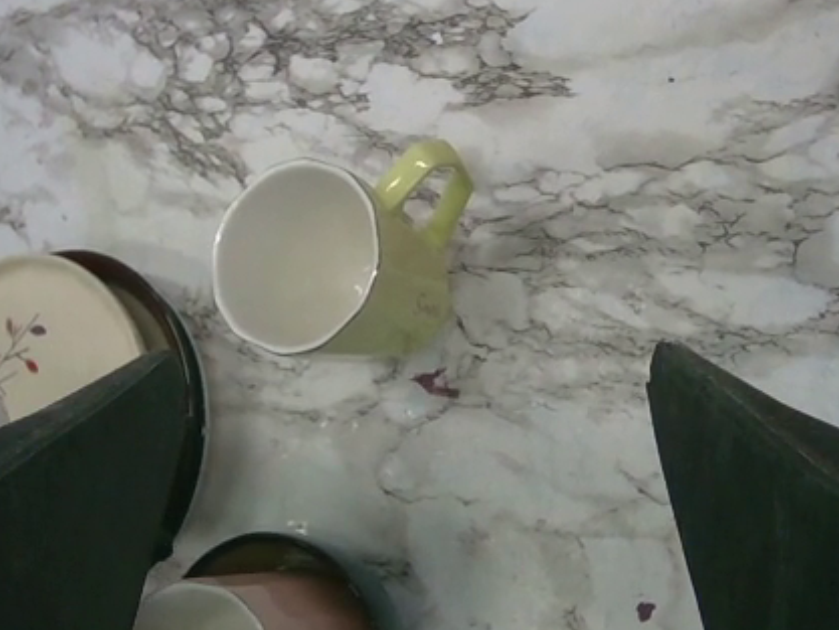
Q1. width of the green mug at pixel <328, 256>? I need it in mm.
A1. 78

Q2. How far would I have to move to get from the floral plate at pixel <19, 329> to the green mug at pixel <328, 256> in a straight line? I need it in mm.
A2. 218

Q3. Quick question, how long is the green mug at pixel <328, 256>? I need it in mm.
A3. 113

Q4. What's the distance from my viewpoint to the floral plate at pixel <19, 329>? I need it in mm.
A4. 460

